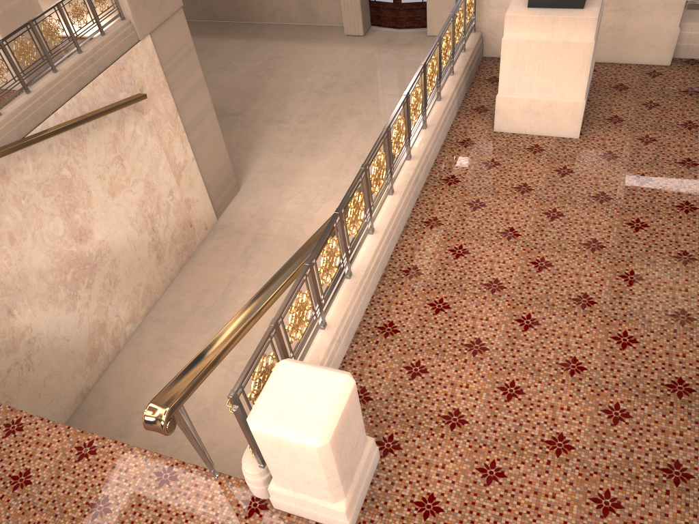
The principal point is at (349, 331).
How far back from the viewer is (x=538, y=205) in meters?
4.49

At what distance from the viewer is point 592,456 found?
314cm

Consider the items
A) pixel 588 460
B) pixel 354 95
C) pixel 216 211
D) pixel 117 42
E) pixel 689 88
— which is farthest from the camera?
pixel 354 95

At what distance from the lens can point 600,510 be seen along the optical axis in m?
2.95

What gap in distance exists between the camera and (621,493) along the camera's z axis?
2993mm

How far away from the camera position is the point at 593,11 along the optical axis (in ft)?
14.2

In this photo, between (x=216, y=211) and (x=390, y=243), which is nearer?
(x=390, y=243)

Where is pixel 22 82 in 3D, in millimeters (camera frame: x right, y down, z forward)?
(-3332, -2527, 6122)

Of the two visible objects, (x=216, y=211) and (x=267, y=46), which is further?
(x=267, y=46)

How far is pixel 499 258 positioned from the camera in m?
4.17

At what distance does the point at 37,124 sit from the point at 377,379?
4.98 metres

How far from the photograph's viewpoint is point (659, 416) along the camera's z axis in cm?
324

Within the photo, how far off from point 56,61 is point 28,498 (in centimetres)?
511

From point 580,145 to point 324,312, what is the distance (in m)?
2.80

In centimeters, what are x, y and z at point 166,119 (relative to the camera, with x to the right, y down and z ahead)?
(-247, -286, 812)

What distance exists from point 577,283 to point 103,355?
20.2 feet

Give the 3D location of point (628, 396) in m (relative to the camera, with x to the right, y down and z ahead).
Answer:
(1.55, 0.37, 3.34)

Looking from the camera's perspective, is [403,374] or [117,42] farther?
[117,42]

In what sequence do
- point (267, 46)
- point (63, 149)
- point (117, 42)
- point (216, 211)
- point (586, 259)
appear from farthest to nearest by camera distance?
point (267, 46) → point (216, 211) → point (117, 42) → point (63, 149) → point (586, 259)

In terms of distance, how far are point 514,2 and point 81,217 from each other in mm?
5180

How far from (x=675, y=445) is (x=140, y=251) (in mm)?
6960

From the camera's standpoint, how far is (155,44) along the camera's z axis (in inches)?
302

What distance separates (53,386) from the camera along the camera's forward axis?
715 cm
